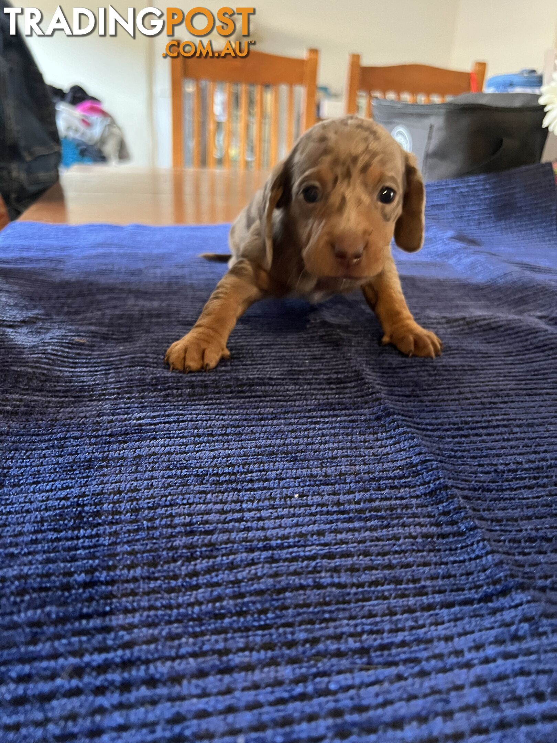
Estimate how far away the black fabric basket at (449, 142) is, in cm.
52.3
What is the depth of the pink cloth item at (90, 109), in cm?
123.9
